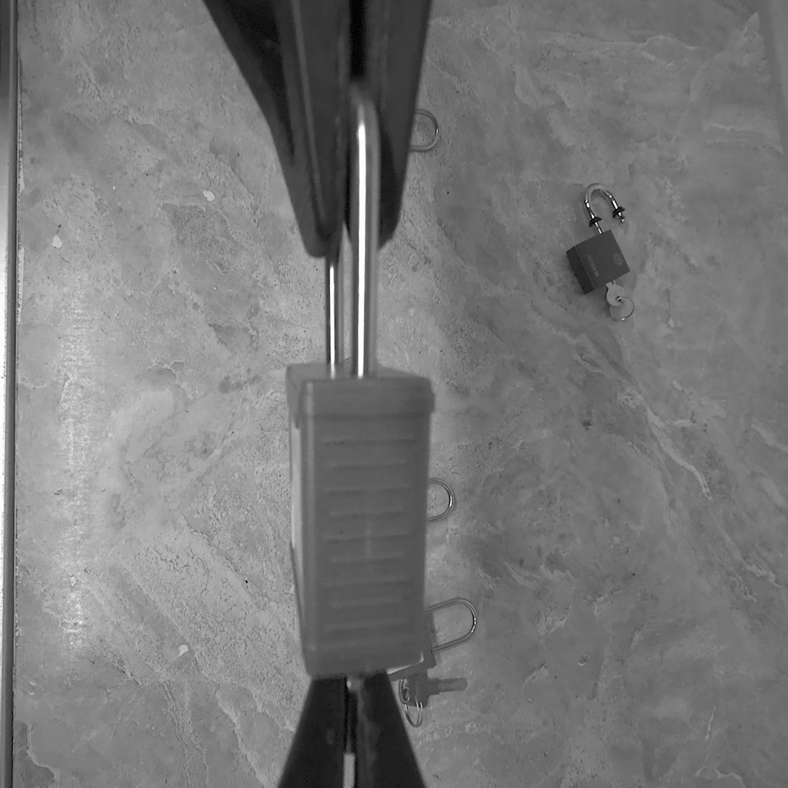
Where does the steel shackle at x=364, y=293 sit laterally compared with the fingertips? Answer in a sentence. To be in line with the steel shackle at x=364, y=293, the fingertips should slide 5 millimeters to the right.
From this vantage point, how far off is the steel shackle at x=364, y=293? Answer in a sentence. In camera coordinates, the steel shackle at x=364, y=293 has a depth of 70 millimeters.
